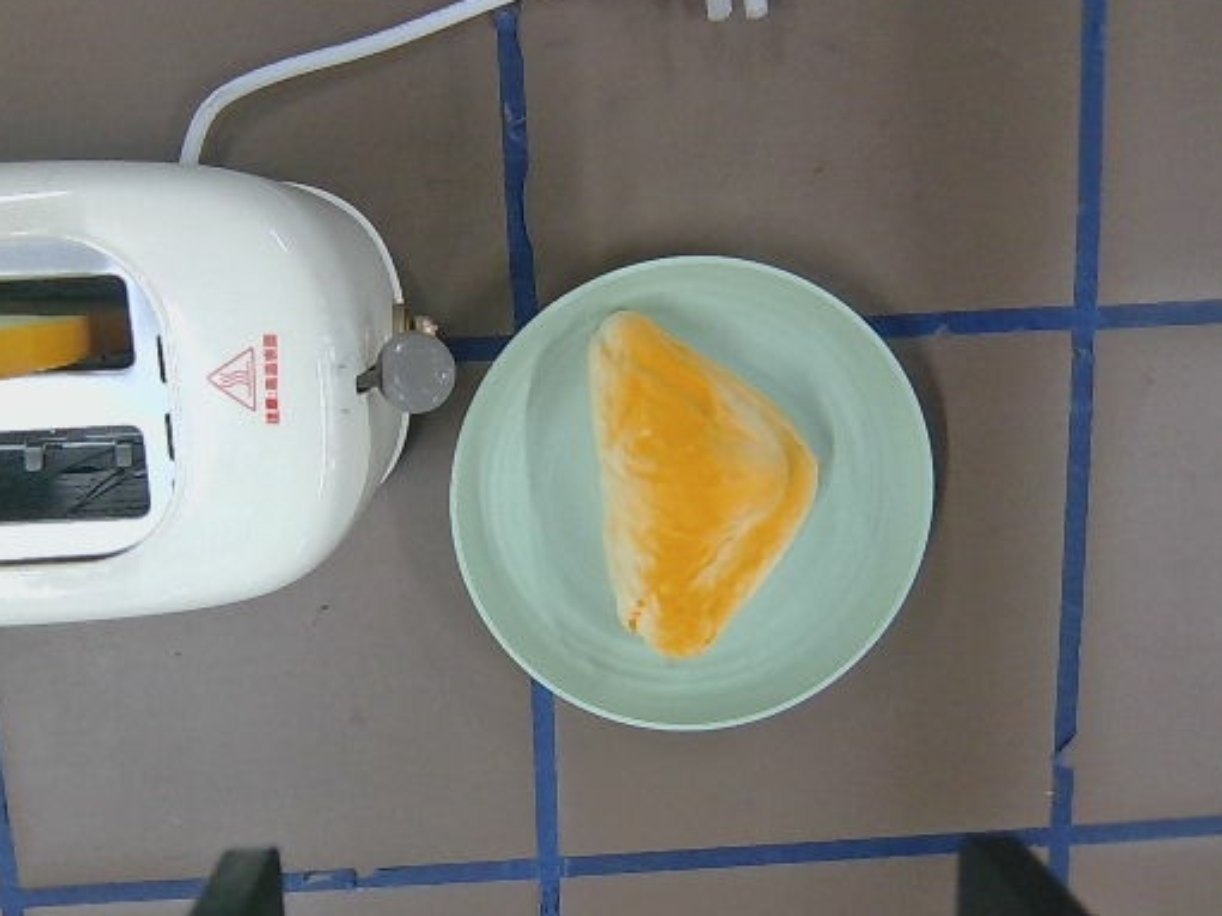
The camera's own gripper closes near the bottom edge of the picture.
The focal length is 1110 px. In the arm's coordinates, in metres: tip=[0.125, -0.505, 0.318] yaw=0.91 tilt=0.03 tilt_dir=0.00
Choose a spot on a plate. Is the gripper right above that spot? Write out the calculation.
Plate: pixel (522, 469)
Where the gripper would land: (546, 512)
Gap right in the picture ≈ -0.010 m
Gap up in the picture ≈ 0.019 m
Picture right, in the arm's axes = (cos(yaw), sin(yaw)) = (cos(0.91), sin(0.91)) = (0.614, 0.790)
Picture up, in the arm's axes = (-sin(yaw), cos(yaw)) = (-0.790, 0.614)
Move = gap right * picture right + gap up * picture up = -0.010 * (0.614, 0.790) + 0.019 * (-0.790, 0.614) = (-0.021, 0.004) m
New position = tip + move = (0.125, -0.505) + (-0.021, 0.004) = (0.104, -0.501) m
Length of the move = sqrt((-0.021)^2 + 0.004^2) = 0.021 m
Lined up (within 0.02 m)? 0.021 >= 0.02, so no
